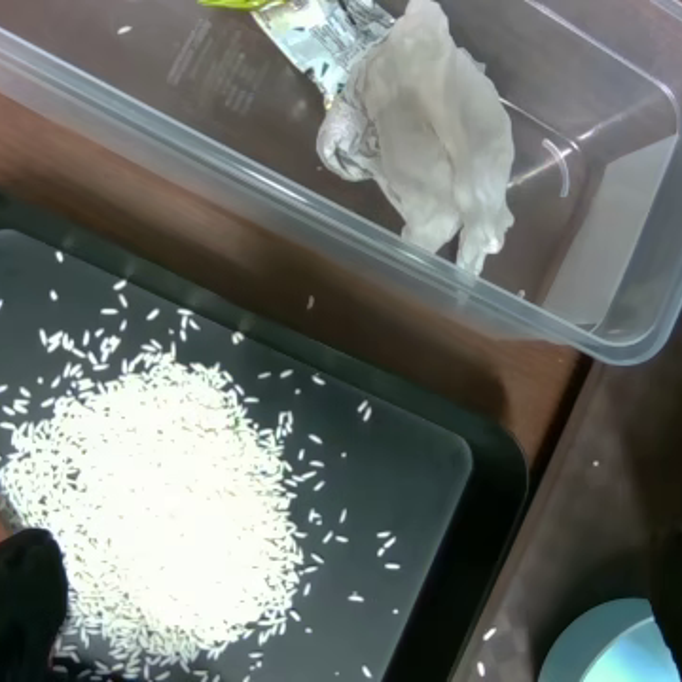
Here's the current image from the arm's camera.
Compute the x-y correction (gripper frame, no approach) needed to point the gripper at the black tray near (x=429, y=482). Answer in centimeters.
Go 3.8cm to the right and 11.9cm down.
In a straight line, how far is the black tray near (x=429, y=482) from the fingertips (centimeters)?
Something like 20.8cm.
